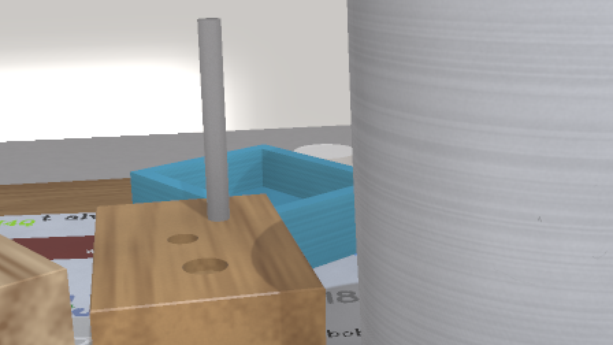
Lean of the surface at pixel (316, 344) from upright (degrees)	0
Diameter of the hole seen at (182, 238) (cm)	1.0
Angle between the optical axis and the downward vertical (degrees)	75
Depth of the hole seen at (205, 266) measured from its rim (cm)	0.4
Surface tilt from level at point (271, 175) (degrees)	90
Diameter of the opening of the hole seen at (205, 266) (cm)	1.4
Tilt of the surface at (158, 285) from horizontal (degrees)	0
